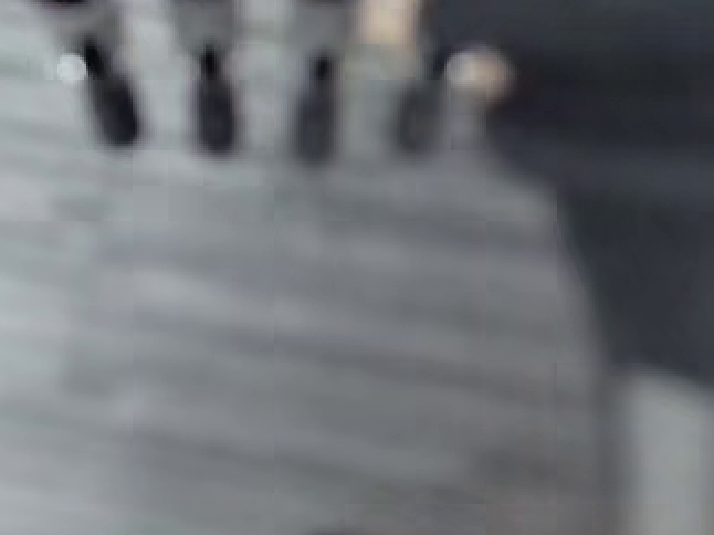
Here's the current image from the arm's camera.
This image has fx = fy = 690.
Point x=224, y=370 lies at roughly 56.1 cm from the camera.
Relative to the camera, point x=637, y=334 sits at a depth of 15.2 cm.
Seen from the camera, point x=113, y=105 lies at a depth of 15.4 cm.
